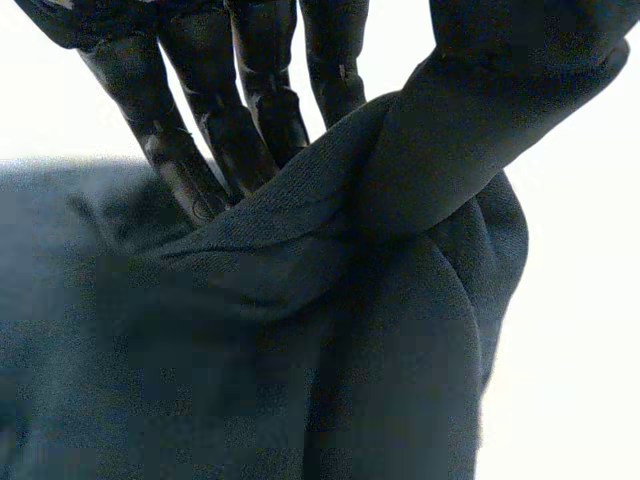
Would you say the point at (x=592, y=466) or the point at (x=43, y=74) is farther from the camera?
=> the point at (x=43, y=74)
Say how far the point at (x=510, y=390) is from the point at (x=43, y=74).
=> around 84.7 centimeters
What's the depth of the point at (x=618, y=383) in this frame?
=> around 56.9 centimeters
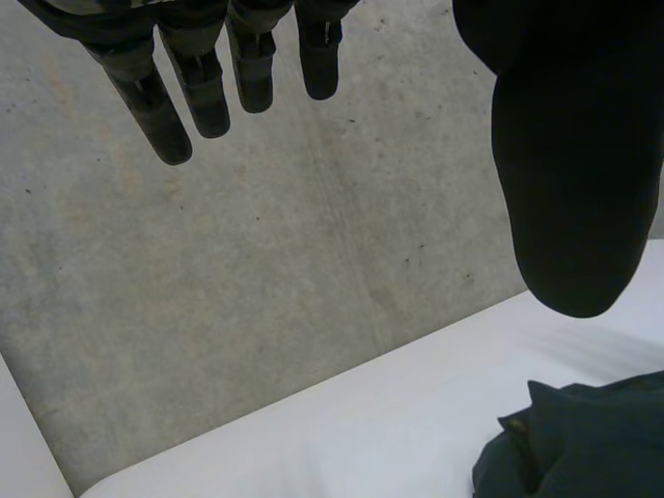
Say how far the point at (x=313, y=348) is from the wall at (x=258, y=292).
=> around 14.4 centimeters
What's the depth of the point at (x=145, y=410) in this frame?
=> around 67.5 centimeters
